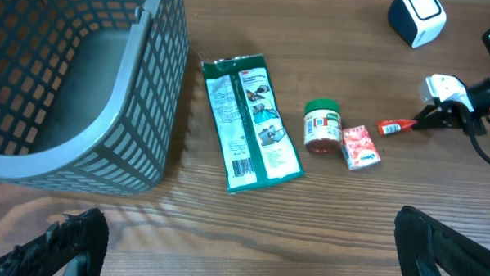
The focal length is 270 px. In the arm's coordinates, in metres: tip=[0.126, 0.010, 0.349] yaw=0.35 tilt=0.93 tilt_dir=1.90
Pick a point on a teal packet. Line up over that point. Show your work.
Teal packet: pixel (259, 152)
Where the gripper would land: (250, 255)
Gap right in the picture ~ 0.014 m
Gap up in the picture ~ 0.170 m
Picture right, in the arm's axes = (cos(yaw), sin(yaw)) = (cos(0.35), sin(0.35)) = (0.939, 0.343)
Picture up, in the arm's axes = (-sin(yaw), cos(yaw)) = (-0.343, 0.939)
Move = gap right * picture right + gap up * picture up = 0.014 * (0.939, 0.343) + 0.170 * (-0.343, 0.939) = (-0.045, 0.164) m
Goal = tip + move = (0.126, 0.010) + (-0.045, 0.164) = (0.081, 0.174) m
Distance to move = sqrt((-0.045)**2 + 0.164**2) = 0.170 m
Lined up to begin with (within 0.02 m)? 0.170 >= 0.02, so no
